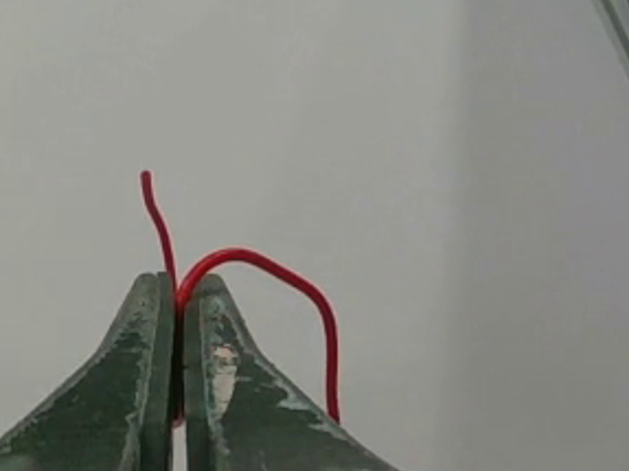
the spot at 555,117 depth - 923 millimeters
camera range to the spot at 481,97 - 883 millimeters
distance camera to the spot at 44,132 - 681 millimeters
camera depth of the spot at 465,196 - 863 millimeters
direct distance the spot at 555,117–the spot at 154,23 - 403 millimeters
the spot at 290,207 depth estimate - 778 millimeters
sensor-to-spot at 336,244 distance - 795 millimeters
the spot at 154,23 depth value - 733 millimeters
